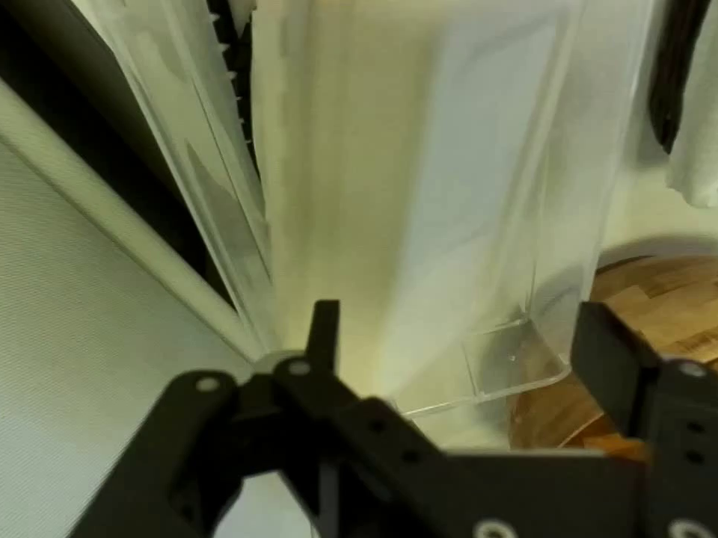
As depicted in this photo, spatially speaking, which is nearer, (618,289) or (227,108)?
(227,108)

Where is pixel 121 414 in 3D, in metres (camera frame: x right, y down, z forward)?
(-0.162, 0.099, 0.372)

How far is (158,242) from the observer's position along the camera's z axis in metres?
0.414

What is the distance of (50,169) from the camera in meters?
0.348

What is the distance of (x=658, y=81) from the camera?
361mm

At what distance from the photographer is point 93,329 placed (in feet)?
1.159

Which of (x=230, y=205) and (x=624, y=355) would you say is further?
(x=230, y=205)

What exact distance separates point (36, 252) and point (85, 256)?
3.5 cm

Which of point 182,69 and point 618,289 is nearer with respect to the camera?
point 182,69

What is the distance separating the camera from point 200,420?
101mm

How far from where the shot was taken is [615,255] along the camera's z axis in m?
0.483

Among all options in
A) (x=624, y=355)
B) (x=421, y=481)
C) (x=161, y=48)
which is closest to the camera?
(x=421, y=481)

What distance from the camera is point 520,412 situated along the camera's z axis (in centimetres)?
49.4

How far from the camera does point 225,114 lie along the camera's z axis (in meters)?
0.330

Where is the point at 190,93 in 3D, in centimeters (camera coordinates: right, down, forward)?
(-9.8, -10.2, 31.7)

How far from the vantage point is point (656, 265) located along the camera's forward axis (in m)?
0.437

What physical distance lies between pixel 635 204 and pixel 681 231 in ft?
0.223

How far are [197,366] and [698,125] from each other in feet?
1.247

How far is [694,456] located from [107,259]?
1.198 feet

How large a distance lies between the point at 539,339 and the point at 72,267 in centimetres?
32.8

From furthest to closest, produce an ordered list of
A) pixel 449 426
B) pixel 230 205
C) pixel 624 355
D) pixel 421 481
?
pixel 449 426
pixel 230 205
pixel 624 355
pixel 421 481

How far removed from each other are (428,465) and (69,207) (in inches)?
13.50

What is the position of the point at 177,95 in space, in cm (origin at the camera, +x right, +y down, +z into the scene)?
(-10.4, -10.0, 31.5)
